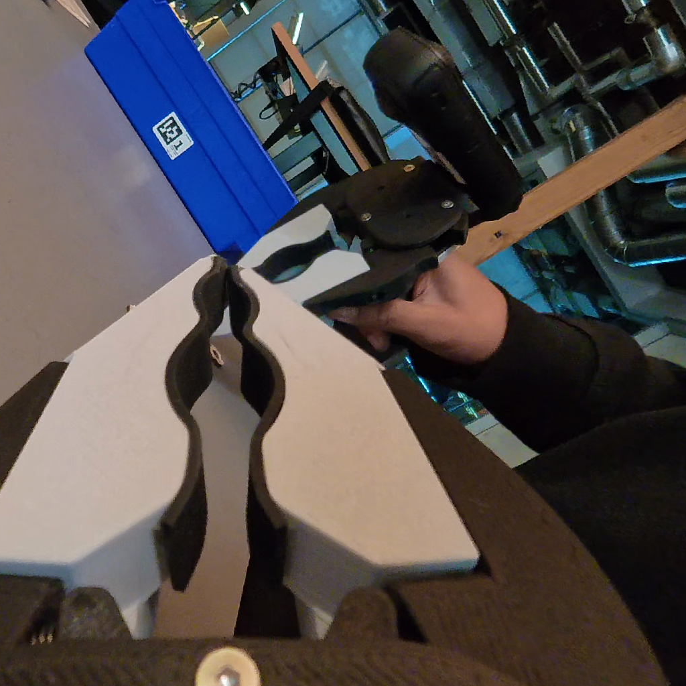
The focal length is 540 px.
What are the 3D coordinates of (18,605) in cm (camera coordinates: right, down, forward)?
(-3.6, 2.9, 5.5)

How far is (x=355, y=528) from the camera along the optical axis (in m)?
0.07

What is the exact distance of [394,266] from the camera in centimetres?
28.8

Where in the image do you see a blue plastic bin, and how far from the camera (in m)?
(185,132), 0.538 m

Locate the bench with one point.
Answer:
[25, 159]

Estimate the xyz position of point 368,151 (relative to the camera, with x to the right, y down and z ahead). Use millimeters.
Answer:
(58, -623, 1764)

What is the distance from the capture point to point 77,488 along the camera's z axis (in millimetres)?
68

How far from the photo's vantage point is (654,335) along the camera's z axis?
4.20 meters

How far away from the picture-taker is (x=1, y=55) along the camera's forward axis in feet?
0.97

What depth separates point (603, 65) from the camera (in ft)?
13.52

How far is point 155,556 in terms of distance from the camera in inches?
2.62

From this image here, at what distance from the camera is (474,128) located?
0.26 m
